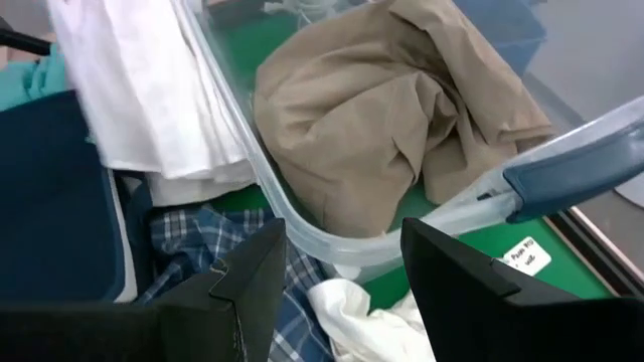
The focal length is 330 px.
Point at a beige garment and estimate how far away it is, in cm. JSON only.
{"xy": [394, 100], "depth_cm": 31.9}
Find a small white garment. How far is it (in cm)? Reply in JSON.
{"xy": [383, 336], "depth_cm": 28.1}
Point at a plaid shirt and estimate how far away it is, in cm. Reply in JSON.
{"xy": [195, 232], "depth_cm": 35.7}
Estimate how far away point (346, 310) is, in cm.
28.2
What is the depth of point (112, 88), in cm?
32.9
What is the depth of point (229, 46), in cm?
61.6
